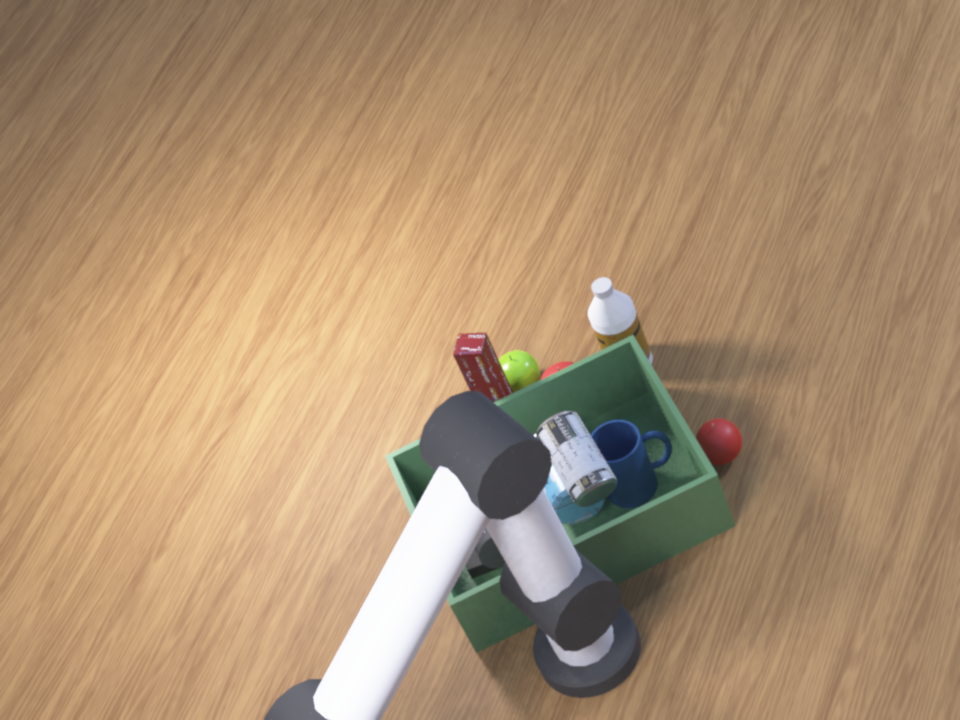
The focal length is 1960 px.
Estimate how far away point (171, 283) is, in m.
3.412
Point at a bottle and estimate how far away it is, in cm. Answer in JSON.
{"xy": [615, 317], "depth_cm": 285.9}
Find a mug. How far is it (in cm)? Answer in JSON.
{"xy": [630, 461], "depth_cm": 271.9}
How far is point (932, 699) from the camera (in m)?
2.458
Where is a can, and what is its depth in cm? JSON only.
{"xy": [577, 459], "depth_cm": 267.0}
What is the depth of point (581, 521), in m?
2.790
